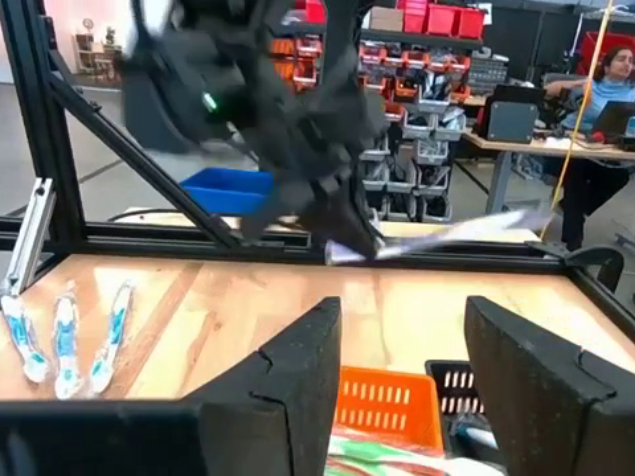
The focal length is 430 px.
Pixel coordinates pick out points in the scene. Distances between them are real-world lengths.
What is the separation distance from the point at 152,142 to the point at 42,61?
0.327 metres

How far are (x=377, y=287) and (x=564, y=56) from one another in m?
4.684

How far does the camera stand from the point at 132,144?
562 millimetres

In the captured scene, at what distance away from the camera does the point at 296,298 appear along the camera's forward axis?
53.9 cm

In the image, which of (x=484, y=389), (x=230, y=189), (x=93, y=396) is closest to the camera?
(x=484, y=389)

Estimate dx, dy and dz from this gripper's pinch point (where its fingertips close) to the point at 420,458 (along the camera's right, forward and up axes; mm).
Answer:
(42, 148, -117)

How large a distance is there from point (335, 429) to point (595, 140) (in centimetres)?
258.0

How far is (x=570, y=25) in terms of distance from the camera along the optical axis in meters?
4.015

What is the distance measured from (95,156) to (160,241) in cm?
363.2

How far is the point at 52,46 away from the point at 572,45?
4877 millimetres

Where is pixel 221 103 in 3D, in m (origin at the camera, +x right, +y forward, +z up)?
(-0.063, 0.293, 0.090)

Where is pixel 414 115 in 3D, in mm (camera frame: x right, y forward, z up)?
(480, 2063, 601)

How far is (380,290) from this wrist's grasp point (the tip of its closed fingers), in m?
0.460

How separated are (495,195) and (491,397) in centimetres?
264.2

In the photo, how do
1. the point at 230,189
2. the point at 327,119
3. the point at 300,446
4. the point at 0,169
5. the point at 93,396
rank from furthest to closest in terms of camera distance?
the point at 0,169
the point at 230,189
the point at 93,396
the point at 327,119
the point at 300,446

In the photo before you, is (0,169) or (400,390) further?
(0,169)

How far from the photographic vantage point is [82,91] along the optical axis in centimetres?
54.3

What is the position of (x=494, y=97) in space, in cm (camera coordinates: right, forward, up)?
(84.0, 195.2, 67.0)

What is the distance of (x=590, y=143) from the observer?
7.207 feet

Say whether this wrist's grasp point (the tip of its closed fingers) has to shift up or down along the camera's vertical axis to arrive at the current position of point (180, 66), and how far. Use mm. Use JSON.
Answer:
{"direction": "up", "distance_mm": 126}

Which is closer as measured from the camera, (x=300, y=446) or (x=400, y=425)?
(x=300, y=446)

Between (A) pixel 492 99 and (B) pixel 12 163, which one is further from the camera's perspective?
(B) pixel 12 163

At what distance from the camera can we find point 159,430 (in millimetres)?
36

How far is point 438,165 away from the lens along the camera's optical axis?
2.142m

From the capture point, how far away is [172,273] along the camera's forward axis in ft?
1.914

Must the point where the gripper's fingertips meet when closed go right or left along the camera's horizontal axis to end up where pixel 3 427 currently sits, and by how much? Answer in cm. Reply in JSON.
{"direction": "left", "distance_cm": 4.7}

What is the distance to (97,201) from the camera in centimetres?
292.7
